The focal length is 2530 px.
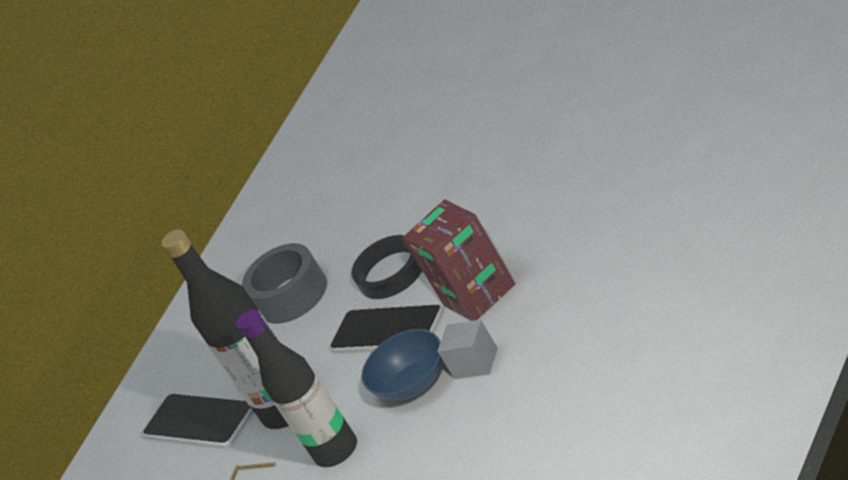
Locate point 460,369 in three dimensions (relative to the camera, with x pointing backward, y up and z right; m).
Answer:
(-3.069, -0.157, 0.044)

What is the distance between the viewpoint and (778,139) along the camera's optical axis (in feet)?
10.338

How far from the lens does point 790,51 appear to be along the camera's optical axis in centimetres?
327.3

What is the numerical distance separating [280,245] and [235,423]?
28.7 cm

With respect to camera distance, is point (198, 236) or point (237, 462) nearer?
point (237, 462)

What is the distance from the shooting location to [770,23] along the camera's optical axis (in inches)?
131.39

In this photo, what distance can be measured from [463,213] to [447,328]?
14.5 centimetres

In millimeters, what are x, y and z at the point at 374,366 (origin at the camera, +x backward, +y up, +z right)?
(-3131, -156, -61)

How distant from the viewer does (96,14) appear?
5677mm

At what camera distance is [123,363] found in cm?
463.9

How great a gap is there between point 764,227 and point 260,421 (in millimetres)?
676

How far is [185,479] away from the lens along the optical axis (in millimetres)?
3174

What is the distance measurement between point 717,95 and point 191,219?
1.824m

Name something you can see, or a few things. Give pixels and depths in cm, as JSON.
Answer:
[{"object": "phone", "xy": [198, 420], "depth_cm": 323.7}]

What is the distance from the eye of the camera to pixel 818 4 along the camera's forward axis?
130.76 inches

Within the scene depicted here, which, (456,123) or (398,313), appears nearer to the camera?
(398,313)

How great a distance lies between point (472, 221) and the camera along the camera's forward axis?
3.099 m

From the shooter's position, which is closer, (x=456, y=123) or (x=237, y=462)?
(x=237, y=462)
